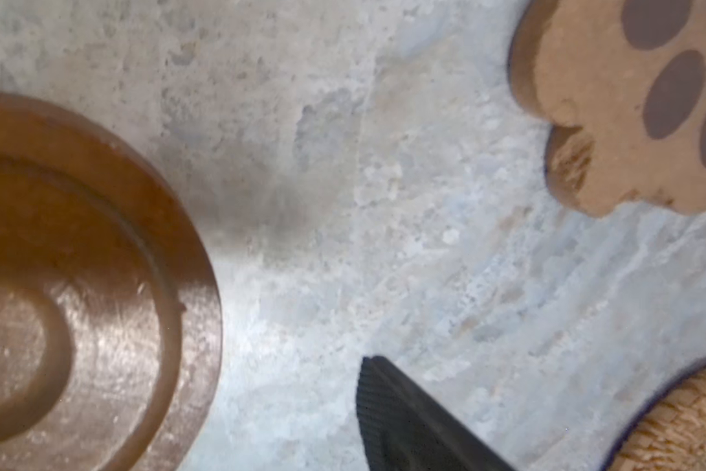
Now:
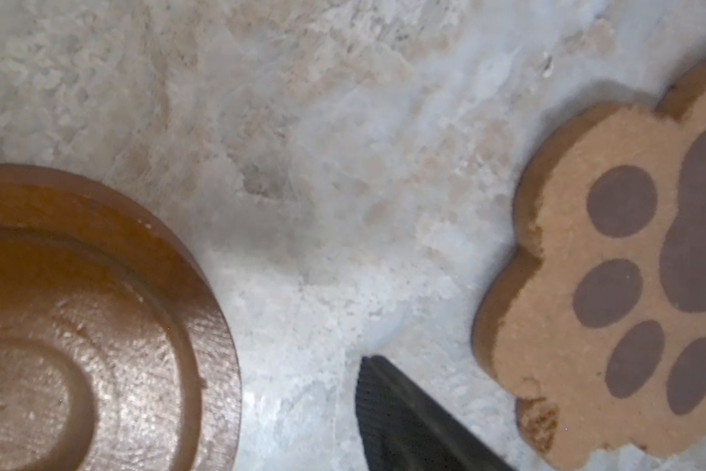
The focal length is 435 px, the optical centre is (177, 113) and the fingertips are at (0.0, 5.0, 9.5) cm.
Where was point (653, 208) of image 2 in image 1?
out of view
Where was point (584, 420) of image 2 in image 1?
[617, 160]
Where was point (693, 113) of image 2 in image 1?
out of view
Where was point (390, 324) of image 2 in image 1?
[425, 30]
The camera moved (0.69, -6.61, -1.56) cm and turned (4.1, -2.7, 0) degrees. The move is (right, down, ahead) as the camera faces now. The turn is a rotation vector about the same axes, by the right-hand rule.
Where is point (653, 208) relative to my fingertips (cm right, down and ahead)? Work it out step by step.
In image 1: out of view, so can't triangulate
Depth: about 12.3 cm
Right of the camera: about 13.5 cm
Down from the camera: about 2.5 cm
Offset = (right, down, depth) - fingertips = (13.5, 2.5, 12.3) - (0.0, 5.0, 9.5) = (13.5, -2.5, 2.8) cm
Between the fingers? no
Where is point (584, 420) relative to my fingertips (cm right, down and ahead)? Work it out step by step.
In image 1: (617, 160)
Lens distortion: small
Corrected for the turn = (617, 160) rotated by (-4.1, 2.7, 0) degrees = (666, 195)
Disparity in y = 195 - 420 = -225 px
Pixels from centre = 195 - 113 = 82 px
Depth = (focal length * move down - pixels from centre * move ahead) / disparity = (435 * (-6.61) - 82 * (-1.56)) / (-225) = (-2875.35 - (-127.92)) / (-225) = -2747.43 / (-225) = 12.2 cm
Right of the camera: about 11.5 cm
Down from the camera: about 8.0 cm
Offset = (right, down, depth) - fingertips = (11.5, 8.0, 12.2) - (0.0, 5.0, 9.5) = (11.5, 3.0, 2.7) cm
Between the fingers? no
